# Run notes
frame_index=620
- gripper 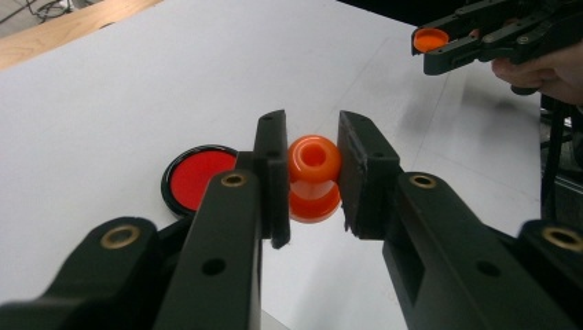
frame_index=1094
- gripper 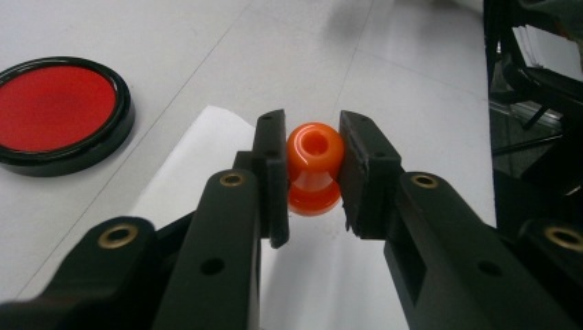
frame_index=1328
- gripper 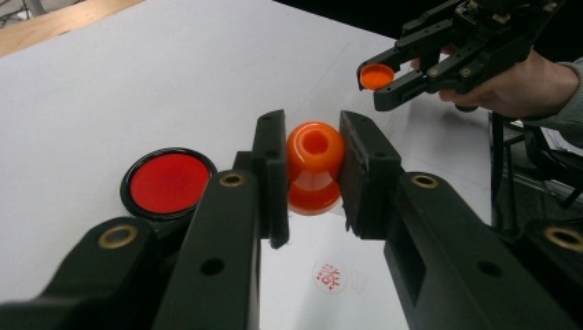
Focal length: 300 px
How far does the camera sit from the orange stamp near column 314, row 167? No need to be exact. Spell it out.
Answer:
Ten centimetres.
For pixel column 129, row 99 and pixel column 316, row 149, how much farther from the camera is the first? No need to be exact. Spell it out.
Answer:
Nineteen centimetres.
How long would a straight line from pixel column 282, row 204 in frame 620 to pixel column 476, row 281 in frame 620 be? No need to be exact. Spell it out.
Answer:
Five centimetres.
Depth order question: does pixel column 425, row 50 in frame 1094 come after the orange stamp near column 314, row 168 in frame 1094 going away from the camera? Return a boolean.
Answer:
True
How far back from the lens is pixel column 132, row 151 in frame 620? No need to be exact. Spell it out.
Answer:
Twenty-five centimetres.
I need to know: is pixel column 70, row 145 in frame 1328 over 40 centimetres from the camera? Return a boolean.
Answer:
False
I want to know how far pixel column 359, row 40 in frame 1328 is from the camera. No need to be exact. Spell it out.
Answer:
Forty-four centimetres.
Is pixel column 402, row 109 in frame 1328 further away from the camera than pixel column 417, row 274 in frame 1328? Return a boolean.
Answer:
True
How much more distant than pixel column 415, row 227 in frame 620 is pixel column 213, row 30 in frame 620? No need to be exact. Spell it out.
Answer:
Thirty-one centimetres.
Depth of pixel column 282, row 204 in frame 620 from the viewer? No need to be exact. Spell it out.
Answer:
Eight centimetres.
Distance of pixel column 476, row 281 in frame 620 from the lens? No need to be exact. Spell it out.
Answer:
Five centimetres.
